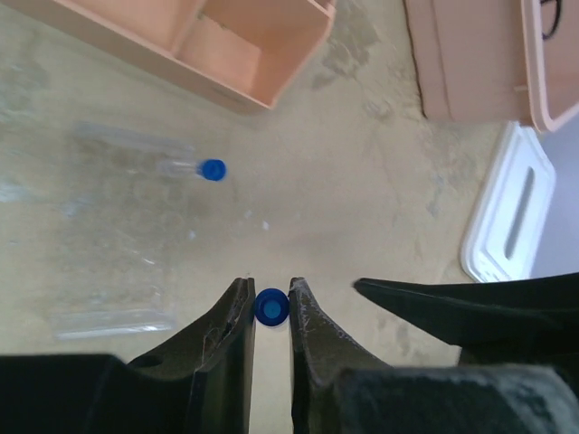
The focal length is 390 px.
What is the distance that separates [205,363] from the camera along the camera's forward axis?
2.72 inches

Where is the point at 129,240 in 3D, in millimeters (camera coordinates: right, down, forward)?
(-116, 17, 283)

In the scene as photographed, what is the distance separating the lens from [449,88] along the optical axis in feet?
1.434

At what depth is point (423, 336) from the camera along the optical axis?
0.531 meters

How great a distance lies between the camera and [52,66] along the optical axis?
0.246 metres

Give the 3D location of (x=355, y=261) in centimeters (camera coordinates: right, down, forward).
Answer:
(7.3, 5.0, 43.4)

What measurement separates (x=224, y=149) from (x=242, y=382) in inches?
9.99

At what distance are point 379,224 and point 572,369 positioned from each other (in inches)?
11.69

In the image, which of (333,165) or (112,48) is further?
(333,165)

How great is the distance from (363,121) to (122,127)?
0.250m

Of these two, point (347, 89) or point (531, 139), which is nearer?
point (347, 89)

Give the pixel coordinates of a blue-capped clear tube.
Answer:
(270,308)

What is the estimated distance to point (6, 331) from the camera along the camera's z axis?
243mm

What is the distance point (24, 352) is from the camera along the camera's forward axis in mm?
249

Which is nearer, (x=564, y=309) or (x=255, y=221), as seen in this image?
(x=564, y=309)

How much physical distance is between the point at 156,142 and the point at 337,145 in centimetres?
18.8

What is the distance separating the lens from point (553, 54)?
0.561 meters

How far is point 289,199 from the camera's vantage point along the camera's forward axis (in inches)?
14.60
